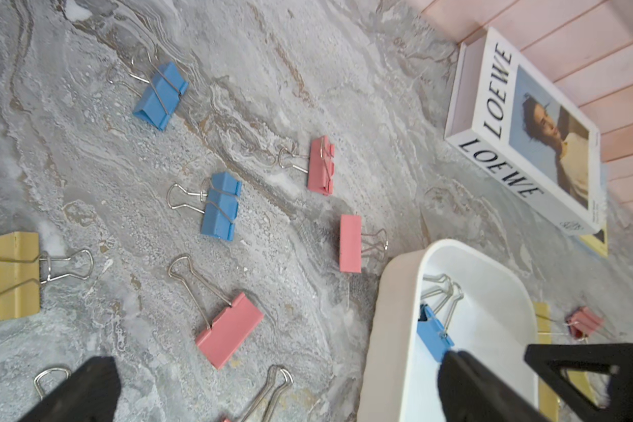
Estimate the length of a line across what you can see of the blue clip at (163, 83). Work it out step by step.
Real span ≈ 5.3 cm
Endpoints: (144, 119), (175, 64)
Apparent span = √((175 - 144)² + (119 - 64)²) = 63 px
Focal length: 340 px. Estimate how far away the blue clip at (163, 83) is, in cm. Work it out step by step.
Distance from the camera = focal length × real span / apparent span = 340 × 5.3 / 63 = 28.6 cm
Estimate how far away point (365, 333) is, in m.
0.330
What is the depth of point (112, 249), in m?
0.256
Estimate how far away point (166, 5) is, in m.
0.322
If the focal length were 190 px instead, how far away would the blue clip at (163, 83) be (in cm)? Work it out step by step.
Distance from the camera = focal length × real span / apparent span = 190 × 5.3 / 63 = 16.0 cm
